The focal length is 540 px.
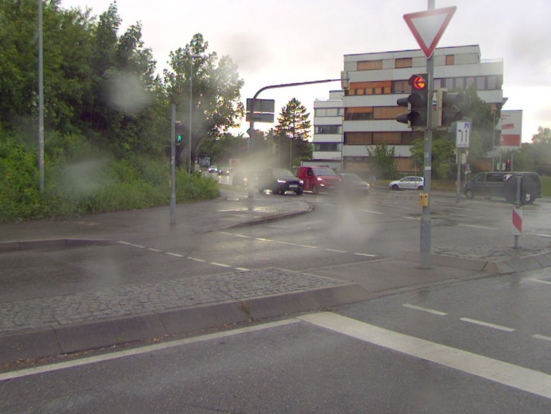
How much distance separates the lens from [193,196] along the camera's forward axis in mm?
23154

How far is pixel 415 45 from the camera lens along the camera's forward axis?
29.4 feet

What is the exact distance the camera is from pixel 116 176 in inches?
822

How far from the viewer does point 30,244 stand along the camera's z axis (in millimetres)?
9913

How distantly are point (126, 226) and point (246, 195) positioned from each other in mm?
12466

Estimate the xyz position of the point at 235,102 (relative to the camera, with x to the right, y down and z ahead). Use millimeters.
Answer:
(-3506, -8805, 47349)

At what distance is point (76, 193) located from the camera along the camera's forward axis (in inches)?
626

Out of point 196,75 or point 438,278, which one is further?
point 196,75

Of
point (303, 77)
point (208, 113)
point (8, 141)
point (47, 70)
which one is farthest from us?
point (208, 113)

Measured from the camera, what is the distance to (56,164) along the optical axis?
16680 mm

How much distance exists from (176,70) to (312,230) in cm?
4788

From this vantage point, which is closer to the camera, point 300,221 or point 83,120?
point 300,221

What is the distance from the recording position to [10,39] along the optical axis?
59.0ft

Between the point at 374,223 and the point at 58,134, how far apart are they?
1173 centimetres

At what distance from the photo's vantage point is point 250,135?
29.6 meters

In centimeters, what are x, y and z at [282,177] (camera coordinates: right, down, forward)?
(34, -181, 3515)

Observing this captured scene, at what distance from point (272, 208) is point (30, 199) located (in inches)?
305

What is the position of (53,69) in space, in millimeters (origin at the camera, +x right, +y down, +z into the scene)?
(-8181, -4869, 18998)

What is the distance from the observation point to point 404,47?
9.02 metres

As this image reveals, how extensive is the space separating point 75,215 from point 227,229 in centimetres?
529

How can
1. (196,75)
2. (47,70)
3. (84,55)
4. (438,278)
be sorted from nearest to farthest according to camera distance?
(438,278), (47,70), (84,55), (196,75)

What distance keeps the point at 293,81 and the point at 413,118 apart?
21832mm

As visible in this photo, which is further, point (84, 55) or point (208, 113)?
point (208, 113)
